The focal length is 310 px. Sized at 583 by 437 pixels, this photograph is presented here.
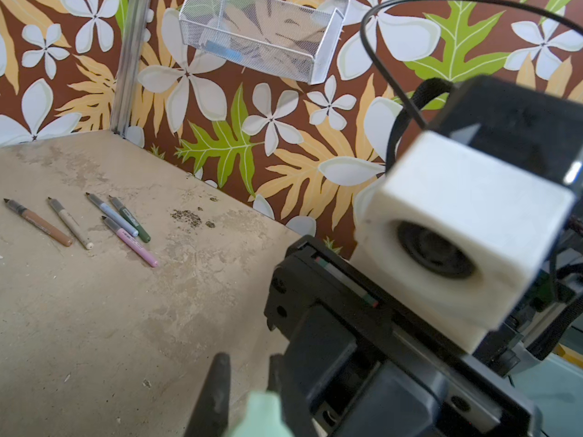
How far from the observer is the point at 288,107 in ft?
2.186

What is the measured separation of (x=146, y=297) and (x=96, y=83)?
54.6cm

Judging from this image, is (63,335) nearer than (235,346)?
Yes

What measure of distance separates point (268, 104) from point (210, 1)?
223 millimetres

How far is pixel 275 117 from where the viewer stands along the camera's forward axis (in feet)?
2.232

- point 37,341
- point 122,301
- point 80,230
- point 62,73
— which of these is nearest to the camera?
point 37,341

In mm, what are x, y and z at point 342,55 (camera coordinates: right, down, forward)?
(95, -298, 608)

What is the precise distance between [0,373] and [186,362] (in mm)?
163

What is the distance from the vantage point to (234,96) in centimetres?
68.5

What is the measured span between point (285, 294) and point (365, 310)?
3.6 centimetres

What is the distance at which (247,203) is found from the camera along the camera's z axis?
0.770m

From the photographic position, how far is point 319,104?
2.134ft

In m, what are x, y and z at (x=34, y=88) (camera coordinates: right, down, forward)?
(-0.488, -0.231, 0.514)

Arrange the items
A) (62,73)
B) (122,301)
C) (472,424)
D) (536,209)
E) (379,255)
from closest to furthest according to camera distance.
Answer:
1. (536,209)
2. (379,255)
3. (472,424)
4. (122,301)
5. (62,73)

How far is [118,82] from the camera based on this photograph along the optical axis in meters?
0.703

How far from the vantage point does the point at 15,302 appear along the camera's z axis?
290 mm

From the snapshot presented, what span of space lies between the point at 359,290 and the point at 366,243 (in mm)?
55

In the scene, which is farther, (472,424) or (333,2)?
(333,2)

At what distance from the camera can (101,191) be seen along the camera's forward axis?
1.629 feet

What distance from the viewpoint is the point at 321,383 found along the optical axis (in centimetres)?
11.3

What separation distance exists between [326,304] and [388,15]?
599 mm

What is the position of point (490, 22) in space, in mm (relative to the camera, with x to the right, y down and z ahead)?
(321, -303, 545)

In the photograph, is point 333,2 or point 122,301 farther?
point 333,2
